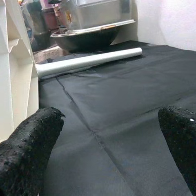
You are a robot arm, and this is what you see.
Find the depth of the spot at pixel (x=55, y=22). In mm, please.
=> 1112 mm
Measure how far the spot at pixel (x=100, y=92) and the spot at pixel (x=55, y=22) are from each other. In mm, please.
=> 896 mm
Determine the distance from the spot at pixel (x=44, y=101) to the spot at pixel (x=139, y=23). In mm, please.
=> 640 mm
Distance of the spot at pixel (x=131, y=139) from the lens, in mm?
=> 254 mm
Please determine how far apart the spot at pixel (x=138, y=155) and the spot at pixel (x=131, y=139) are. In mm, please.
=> 32 mm
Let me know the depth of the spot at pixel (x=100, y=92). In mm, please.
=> 420 mm
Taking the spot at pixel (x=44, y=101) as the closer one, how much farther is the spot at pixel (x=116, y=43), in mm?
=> 546 mm
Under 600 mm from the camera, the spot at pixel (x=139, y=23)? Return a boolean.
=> false
